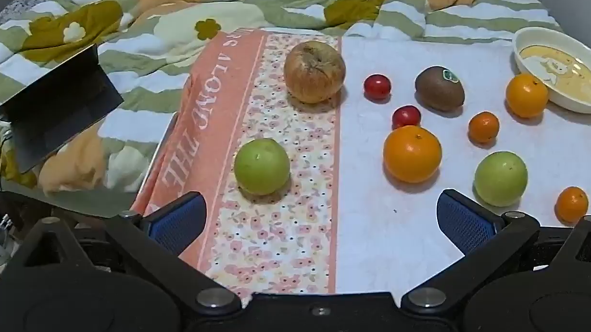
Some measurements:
How far should the jaws open to grab the kiwi? Measure in millimeters. Use a full sentence.
Answer:
Edge to edge, the kiwi spans 61 millimeters.
For my lab report, what is the width of the green apple at (261, 165)? Measure in millimeters. Use a full sentence.
Answer:
The span of the green apple at (261, 165) from edge to edge is 50 millimeters.
In this image, which is closer: the green apple at (261, 165) or the kiwi? Use a full sentence.
Answer:
Depth-wise, of the green apple at (261, 165) and the kiwi, the nearer is the green apple.
